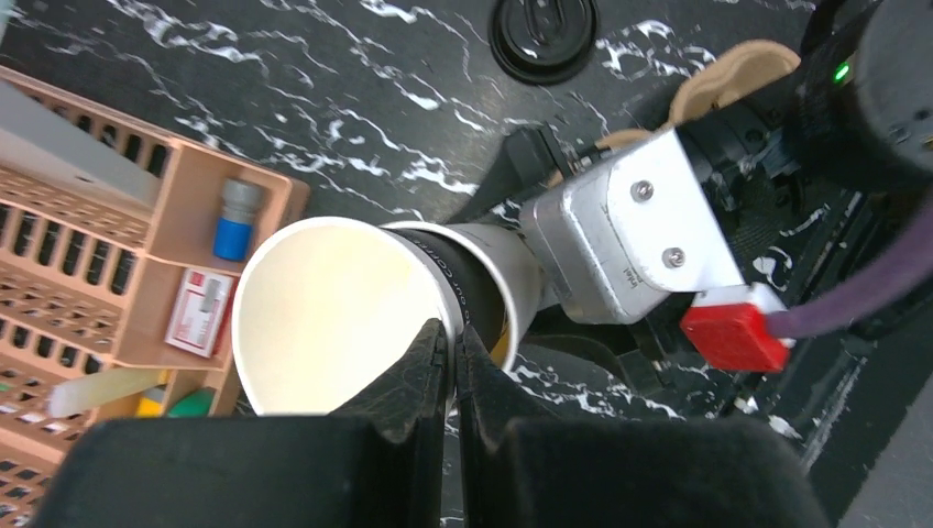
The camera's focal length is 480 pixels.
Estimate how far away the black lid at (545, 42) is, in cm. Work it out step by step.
Actual size ≈ 8.0 cm
Edges: (492, 42), (593, 42)
Size in pixels = 593 - 492 = 101 px
Depth = focal length * actual size / size in pixels = 480 * 8.0 / 101 = 38.0 cm
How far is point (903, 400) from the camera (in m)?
0.395
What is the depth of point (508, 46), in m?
0.371
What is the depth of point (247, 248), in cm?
39.5
